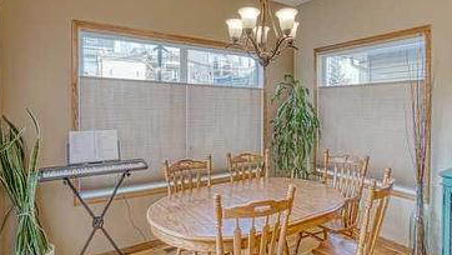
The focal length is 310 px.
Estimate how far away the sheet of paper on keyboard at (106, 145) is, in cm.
298.8
